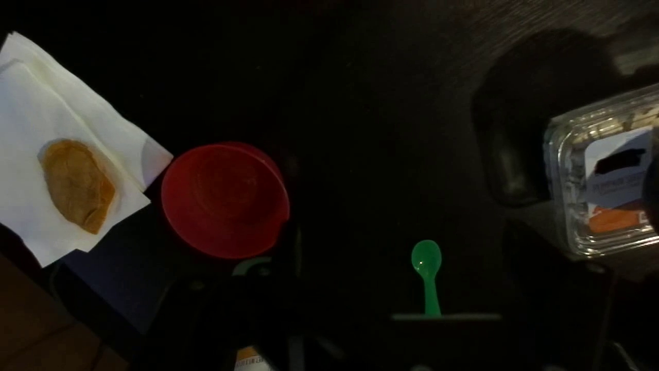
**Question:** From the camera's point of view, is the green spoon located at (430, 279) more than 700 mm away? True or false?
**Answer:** False

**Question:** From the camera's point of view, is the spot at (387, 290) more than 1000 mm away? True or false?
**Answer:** False

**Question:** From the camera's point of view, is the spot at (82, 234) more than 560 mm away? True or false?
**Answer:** False

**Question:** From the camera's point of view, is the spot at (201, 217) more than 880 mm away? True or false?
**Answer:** False

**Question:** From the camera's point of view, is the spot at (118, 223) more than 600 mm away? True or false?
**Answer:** False

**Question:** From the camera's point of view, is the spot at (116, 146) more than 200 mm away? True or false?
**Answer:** True

